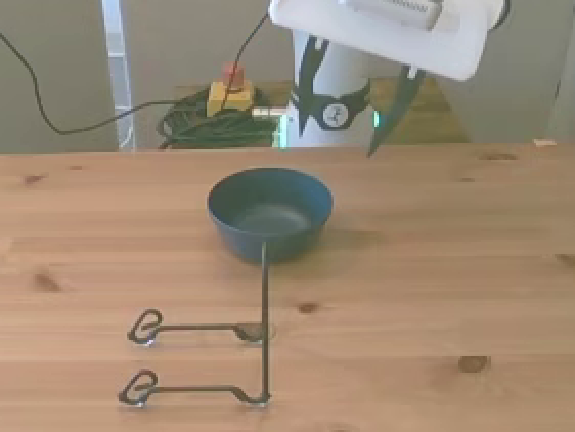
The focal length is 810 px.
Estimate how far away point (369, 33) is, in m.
0.731
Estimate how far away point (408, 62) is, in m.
0.734
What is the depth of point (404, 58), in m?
0.733
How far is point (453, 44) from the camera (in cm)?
72.1
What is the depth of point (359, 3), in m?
0.725
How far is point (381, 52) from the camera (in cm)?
73.5
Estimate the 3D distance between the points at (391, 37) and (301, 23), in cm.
8.2
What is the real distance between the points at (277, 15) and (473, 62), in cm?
18.1
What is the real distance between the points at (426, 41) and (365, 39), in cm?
5.4
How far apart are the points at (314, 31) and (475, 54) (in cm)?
14.5
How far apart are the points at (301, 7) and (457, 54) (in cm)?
14.6
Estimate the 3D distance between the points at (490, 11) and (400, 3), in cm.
8.1
